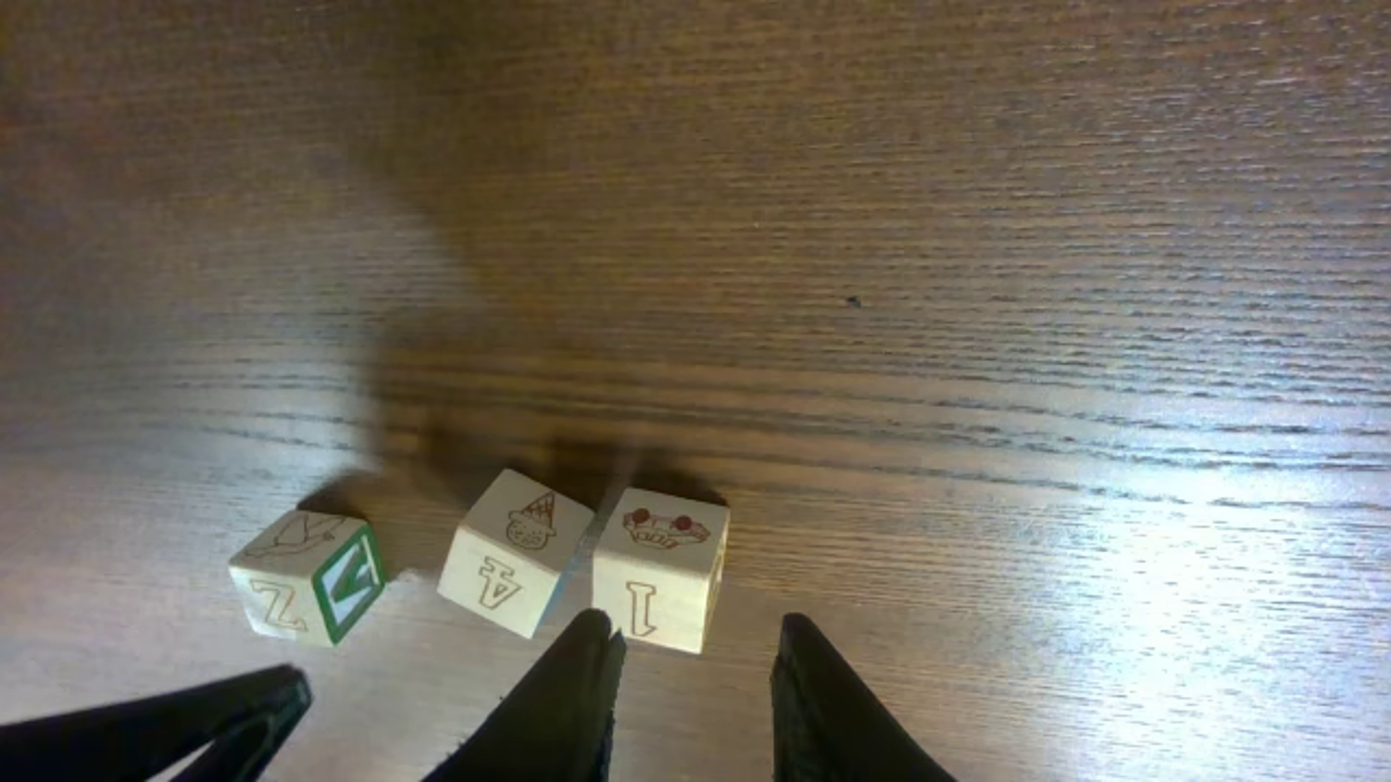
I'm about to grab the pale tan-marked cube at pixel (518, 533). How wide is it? Around 0.030 meters, I'd say.
